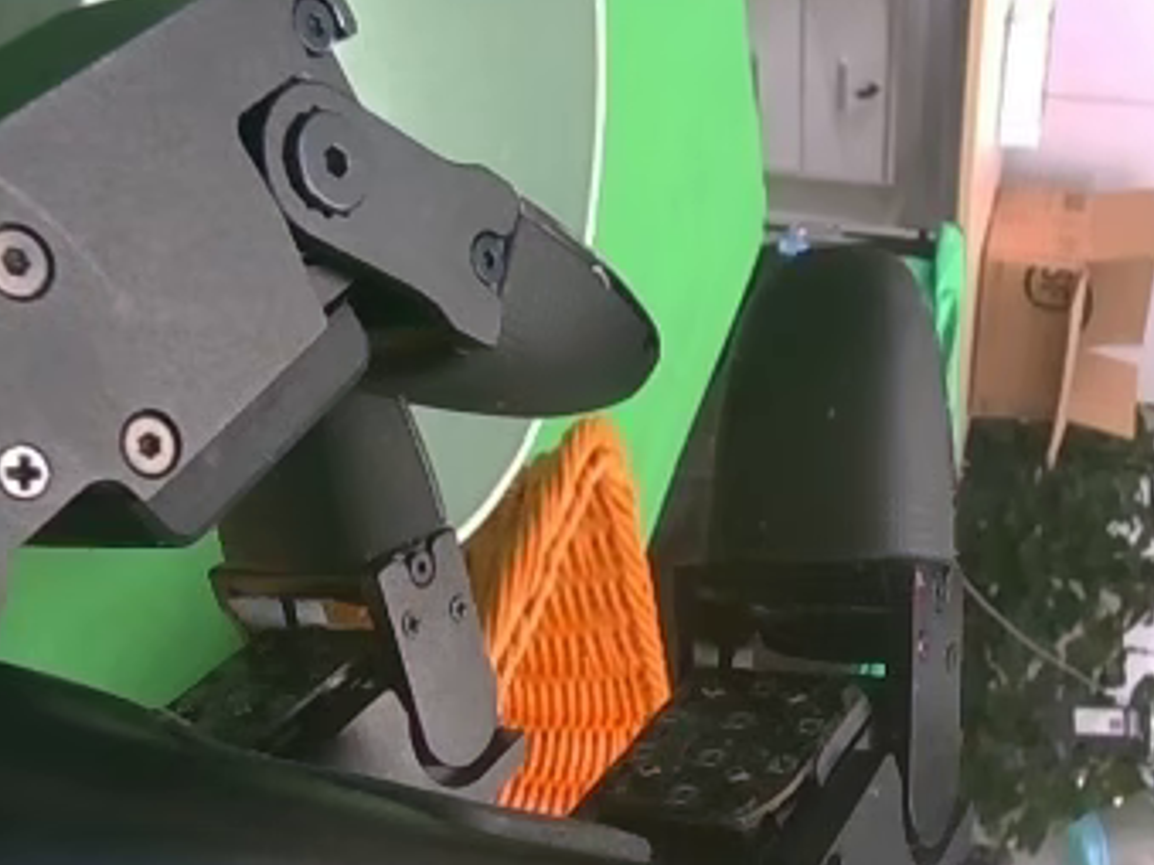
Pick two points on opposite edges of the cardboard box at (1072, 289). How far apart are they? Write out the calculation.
Actual size ≈ 50.2 cm
Opposite edges: (1063, 438), (1078, 193)
Apparent size = √((1078 - 1063)² + (438 - 193)²) = 245 px
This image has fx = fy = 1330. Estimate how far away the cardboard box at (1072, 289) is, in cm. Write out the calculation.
Depth = focal length · actual size / apparent size = 1330 · 50.2 / 245 = 272.5 cm
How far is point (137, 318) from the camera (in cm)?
9.9
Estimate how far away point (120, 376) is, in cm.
9.8
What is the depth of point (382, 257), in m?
0.123
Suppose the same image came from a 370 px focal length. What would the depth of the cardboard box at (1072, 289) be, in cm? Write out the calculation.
Depth = focal length · actual size / apparent size = 370 · 50.2 / 245 = 75.8 cm
